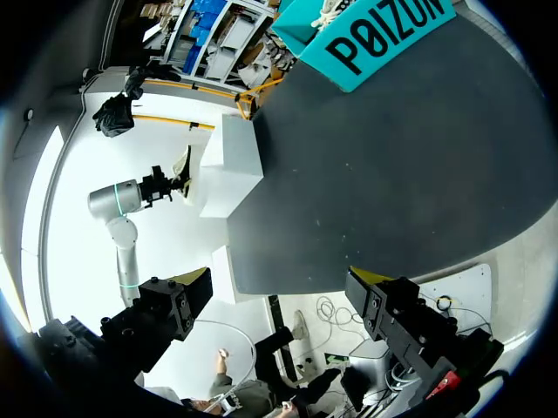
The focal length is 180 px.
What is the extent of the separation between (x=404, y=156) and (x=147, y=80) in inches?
93.95

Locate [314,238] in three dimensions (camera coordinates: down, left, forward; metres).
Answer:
(0.073, -0.080, 0.419)

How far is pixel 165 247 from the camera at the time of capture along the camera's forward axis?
138.8 centimetres

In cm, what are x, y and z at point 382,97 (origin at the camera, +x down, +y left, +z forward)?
(-21.3, -20.0, 27.3)

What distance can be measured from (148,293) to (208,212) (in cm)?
76.1

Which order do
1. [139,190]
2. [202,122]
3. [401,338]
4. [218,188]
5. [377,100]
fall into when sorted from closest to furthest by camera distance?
1. [401,338]
2. [377,100]
3. [139,190]
4. [218,188]
5. [202,122]

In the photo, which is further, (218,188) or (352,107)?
(218,188)

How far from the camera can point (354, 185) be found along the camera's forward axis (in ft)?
1.109

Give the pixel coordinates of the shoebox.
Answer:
(384, 36)

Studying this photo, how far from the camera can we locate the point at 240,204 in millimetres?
764

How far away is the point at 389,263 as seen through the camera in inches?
10.49

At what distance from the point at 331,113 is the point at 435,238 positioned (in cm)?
34.3

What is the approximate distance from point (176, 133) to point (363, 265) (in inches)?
89.37

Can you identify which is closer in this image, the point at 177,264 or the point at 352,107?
the point at 352,107

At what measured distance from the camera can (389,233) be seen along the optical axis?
0.273 m

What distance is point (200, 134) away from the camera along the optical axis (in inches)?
78.75

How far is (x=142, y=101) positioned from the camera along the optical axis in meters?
1.514

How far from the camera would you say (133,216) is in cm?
128.2
